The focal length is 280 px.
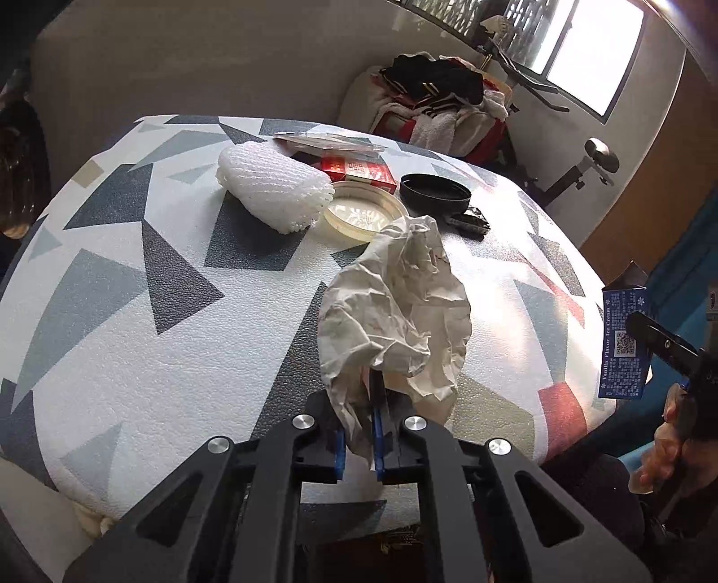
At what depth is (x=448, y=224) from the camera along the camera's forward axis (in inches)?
12.50

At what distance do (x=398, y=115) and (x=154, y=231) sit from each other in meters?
1.032

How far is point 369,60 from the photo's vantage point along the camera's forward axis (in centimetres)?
89.3

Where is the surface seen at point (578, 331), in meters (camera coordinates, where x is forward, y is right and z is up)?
(0.270, 0.287, -0.045)

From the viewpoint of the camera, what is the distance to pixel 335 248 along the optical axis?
0.777ft

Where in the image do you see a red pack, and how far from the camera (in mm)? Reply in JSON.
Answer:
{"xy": [360, 171], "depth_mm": 296}

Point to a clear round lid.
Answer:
(366,214)

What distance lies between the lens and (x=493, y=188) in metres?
0.492

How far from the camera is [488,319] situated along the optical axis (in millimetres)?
233

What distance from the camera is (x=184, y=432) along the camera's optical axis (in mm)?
115

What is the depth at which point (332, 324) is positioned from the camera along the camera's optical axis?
0.086 meters

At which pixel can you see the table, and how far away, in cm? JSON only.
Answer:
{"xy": [134, 314], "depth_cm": 14.4}

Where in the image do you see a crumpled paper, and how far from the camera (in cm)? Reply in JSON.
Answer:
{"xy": [395, 314], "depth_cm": 9.9}

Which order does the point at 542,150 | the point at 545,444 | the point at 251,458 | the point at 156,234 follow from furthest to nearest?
the point at 542,150
the point at 156,234
the point at 545,444
the point at 251,458

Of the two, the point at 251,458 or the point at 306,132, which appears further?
the point at 306,132

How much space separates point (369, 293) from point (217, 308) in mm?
123

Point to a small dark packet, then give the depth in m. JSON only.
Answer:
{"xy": [468, 223], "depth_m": 0.316}

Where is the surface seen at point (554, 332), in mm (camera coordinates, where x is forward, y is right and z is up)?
(252, 224, -40)

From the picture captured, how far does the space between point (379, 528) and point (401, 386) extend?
9.8cm

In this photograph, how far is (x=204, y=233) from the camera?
0.678ft

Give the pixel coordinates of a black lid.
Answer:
(435, 192)

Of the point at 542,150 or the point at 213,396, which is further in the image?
the point at 542,150

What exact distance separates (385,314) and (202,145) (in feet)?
1.263
